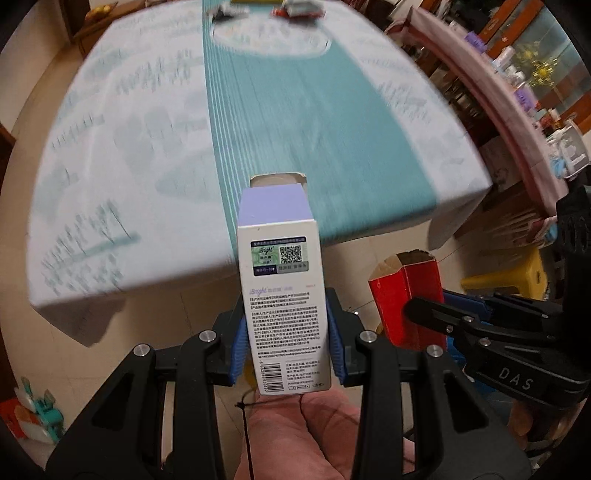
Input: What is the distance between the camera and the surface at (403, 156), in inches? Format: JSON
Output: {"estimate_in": 10}
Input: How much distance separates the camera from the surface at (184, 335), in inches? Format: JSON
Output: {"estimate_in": 28}
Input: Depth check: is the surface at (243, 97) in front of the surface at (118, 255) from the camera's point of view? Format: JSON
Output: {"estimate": false}
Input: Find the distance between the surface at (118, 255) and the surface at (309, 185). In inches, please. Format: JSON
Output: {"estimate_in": 7}
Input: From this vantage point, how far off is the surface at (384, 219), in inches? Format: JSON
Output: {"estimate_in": 8}
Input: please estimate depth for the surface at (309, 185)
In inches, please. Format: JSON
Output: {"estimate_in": 8}
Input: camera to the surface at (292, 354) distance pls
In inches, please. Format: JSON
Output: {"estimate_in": 4}
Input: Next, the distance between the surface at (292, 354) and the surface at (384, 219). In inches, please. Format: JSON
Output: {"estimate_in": 6}
